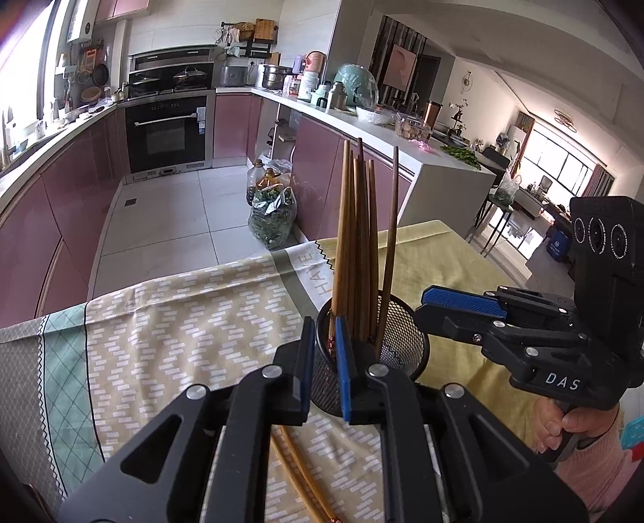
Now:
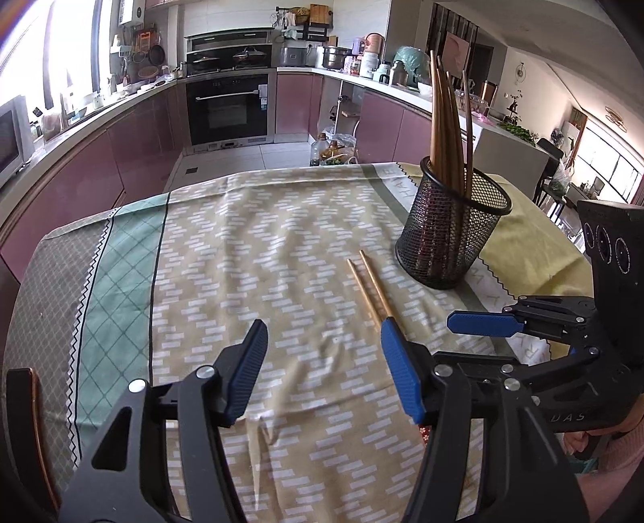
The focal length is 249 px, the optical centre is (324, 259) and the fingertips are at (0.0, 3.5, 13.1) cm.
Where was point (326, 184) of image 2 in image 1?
[233, 290]
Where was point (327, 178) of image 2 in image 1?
[234, 283]
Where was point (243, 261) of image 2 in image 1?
[160, 404]
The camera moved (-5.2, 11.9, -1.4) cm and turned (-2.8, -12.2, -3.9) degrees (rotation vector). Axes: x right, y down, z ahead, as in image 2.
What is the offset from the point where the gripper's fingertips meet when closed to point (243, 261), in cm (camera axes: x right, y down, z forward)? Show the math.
Same point in image 1: (160, 404)
Lens distortion: too large to triangulate
Estimated depth: about 21.9 cm
Right of the camera: about -7.4 cm
Down from the camera: about 0.1 cm
Offset = (right, down, depth) - fingertips = (-7.4, 0.1, 21.9) - (0.0, 3.5, 13.1) = (-7.4, -3.4, 8.8) cm
Between the fingers? no
